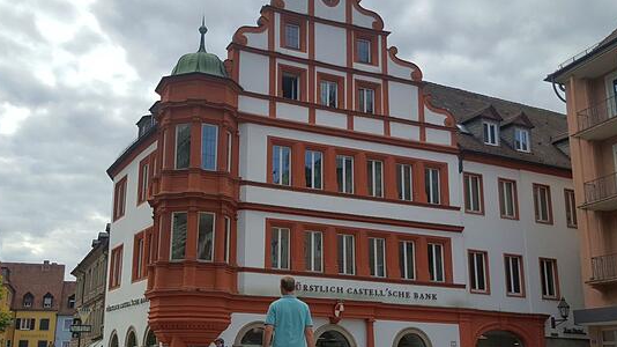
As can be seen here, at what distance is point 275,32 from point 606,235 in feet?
49.9

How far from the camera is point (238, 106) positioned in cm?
2900

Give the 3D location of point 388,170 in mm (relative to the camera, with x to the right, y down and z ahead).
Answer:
(3408, -120, 31562)

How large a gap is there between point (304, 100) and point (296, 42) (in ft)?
8.46

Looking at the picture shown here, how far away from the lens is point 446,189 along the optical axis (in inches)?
1293

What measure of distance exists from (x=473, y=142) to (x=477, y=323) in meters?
8.51

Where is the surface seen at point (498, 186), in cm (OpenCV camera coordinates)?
(881, 62, 3462)

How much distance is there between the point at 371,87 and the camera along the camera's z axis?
106ft

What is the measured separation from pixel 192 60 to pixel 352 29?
7.61m

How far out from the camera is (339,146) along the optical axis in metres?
30.7

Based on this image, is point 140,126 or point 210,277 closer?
point 210,277

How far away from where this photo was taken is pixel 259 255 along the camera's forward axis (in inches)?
1099

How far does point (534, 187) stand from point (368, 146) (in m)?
9.52

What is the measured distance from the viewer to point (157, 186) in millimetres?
27855

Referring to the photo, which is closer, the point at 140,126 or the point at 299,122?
the point at 299,122

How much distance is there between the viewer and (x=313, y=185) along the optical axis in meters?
29.8

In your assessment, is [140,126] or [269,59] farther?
[140,126]

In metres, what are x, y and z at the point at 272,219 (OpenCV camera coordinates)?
(-1.41, 1.77, 28.51)

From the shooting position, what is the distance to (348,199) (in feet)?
99.4

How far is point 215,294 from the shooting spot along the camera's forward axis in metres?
26.0

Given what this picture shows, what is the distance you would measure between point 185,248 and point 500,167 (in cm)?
1611
